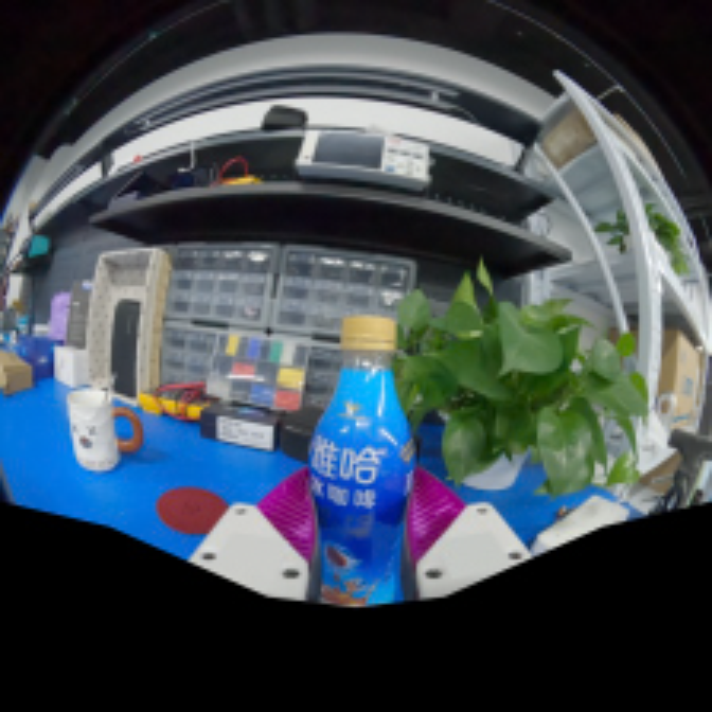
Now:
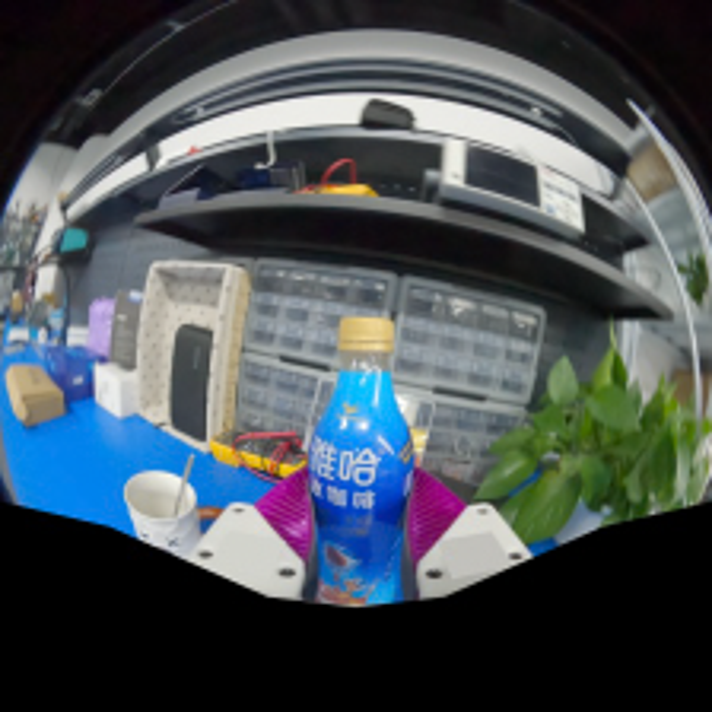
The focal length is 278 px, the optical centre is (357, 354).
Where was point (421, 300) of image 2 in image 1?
[298, 262]
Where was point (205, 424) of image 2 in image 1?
[135, 380]
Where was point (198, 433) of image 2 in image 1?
[131, 391]
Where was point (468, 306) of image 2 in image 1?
[338, 263]
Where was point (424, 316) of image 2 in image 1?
[301, 275]
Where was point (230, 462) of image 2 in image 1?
[154, 410]
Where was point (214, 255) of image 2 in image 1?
[147, 245]
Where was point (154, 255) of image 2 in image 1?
[102, 250]
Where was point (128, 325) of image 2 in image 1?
[81, 310]
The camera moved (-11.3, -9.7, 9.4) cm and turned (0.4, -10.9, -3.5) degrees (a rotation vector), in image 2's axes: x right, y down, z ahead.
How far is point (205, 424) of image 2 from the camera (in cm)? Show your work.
Same point in image 1: (135, 380)
Lens distortion: too large to triangulate
Depth by eye ~ 45.7 cm
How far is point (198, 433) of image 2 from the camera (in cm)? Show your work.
Same point in image 1: (131, 391)
Lens distortion: too large to triangulate
Depth by eye ~ 46.1 cm
